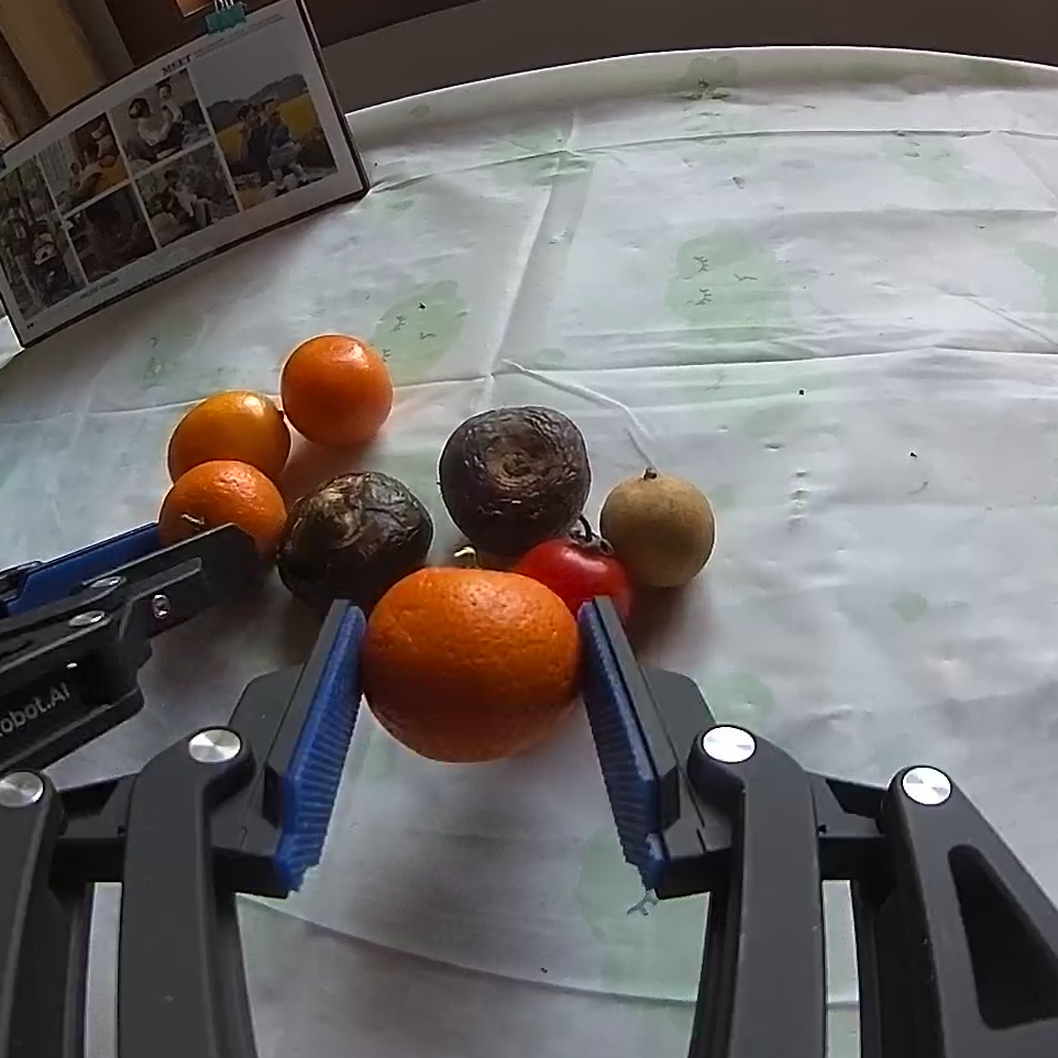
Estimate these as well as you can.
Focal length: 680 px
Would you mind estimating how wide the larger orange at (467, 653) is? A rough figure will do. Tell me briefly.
Maybe 36 mm.

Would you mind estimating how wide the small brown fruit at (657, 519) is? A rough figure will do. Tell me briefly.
Probably around 24 mm.

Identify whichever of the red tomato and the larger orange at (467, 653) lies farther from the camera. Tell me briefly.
It would be the red tomato.

